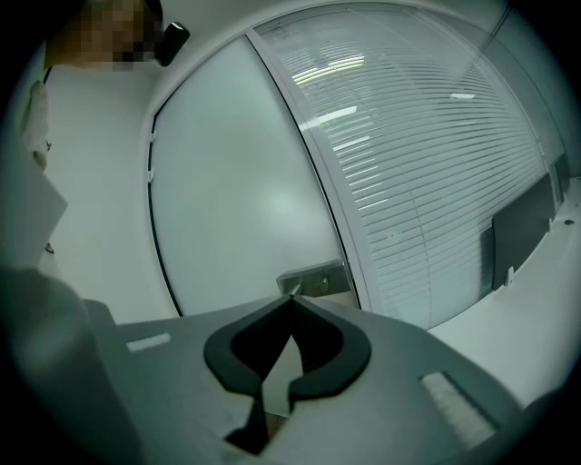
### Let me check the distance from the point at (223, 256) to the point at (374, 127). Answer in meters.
0.575 meters

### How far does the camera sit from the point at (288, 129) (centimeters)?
34.1 centimeters.

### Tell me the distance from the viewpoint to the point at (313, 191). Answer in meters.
Close to 0.336 meters.

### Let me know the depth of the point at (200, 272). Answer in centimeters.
Around 46.6 centimeters.

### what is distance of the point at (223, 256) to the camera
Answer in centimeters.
Depth: 42.5 centimeters.

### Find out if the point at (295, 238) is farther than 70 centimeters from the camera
no

